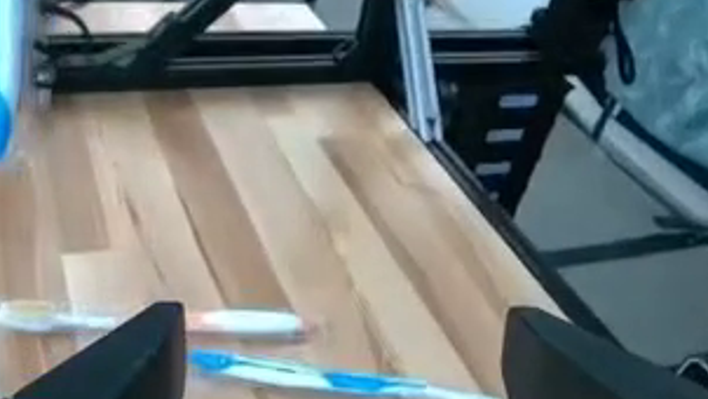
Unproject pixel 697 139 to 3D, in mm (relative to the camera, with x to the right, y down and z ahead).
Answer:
(1056, -183, 2460)

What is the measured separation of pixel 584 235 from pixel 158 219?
184.1 centimetres

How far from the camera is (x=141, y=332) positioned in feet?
0.299

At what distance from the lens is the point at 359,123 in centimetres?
68.5

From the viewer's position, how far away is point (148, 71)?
0.649 m

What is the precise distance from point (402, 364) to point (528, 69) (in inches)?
18.00

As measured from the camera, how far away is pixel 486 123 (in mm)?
828

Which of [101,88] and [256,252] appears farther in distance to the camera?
[101,88]

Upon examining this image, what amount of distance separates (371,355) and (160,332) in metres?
0.377

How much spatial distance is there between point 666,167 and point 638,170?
8.3 cm

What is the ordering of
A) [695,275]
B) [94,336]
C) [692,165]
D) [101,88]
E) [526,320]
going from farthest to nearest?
1. [692,165]
2. [695,275]
3. [101,88]
4. [94,336]
5. [526,320]

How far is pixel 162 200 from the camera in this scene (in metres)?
0.536

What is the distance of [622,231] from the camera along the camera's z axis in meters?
2.240

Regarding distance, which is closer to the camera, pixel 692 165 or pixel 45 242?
pixel 45 242

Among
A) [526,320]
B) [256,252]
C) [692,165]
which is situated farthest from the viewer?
[692,165]

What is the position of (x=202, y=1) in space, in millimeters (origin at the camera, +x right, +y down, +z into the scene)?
(-128, -166, 634)

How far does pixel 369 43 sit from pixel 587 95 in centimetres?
231.4

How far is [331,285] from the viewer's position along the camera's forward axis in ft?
1.651

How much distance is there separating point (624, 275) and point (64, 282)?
184.7 centimetres

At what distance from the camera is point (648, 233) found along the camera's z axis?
7.405ft

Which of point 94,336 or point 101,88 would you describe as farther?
point 101,88

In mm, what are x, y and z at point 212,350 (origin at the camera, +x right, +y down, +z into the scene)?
(-81, 86, 424)

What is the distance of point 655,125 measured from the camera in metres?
2.607
